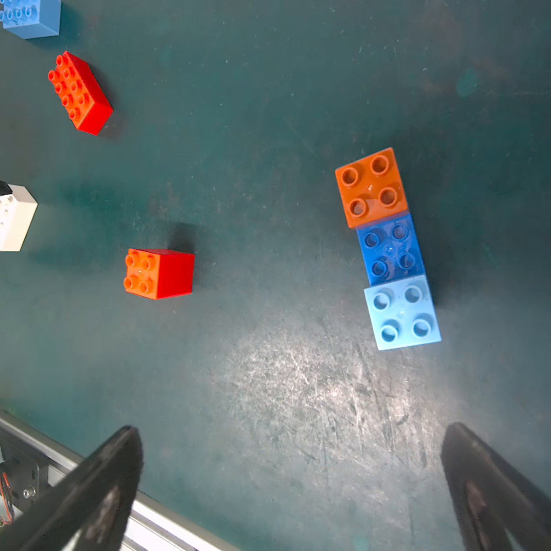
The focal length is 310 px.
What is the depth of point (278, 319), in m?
0.234
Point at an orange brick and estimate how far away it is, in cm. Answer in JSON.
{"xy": [371, 186], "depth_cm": 16.4}
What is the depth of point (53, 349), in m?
0.348
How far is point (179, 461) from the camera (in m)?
0.278
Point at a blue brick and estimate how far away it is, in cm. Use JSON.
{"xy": [398, 301], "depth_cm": 16.1}
